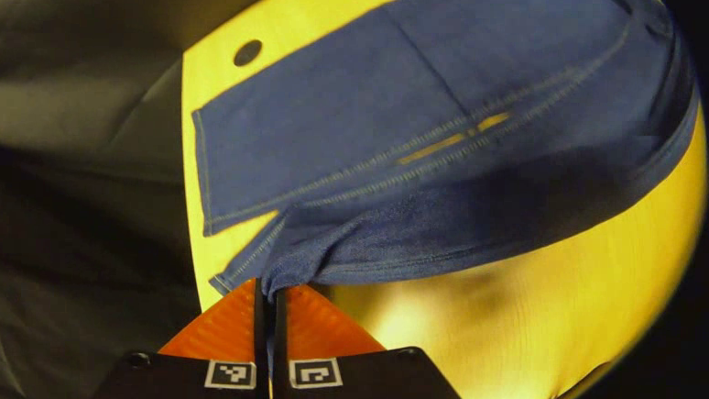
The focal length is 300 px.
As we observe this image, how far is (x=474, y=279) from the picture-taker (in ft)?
0.550

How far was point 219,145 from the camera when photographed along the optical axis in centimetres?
23.7

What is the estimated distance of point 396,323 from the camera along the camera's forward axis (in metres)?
0.176

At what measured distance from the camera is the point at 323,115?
0.209m

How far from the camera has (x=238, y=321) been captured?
97mm

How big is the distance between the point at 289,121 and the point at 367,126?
6.5 cm

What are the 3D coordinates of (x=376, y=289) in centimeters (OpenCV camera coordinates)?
(1.7, 6.5, 18.2)

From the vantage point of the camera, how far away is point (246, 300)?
113mm

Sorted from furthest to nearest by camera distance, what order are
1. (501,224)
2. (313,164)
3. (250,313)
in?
(313,164) → (501,224) → (250,313)

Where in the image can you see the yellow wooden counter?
(507, 323)

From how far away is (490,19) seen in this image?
173mm

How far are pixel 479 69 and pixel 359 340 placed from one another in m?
0.191

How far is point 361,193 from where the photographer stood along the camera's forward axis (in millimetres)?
185

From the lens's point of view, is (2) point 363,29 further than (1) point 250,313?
Yes

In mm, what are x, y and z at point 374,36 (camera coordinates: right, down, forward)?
(25, -148, 207)

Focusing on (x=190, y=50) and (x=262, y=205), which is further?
(x=190, y=50)

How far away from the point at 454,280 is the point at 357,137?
0.124 meters

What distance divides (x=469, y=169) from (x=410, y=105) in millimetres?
62

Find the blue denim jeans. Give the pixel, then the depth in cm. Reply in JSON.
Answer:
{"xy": [417, 103], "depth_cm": 18.3}
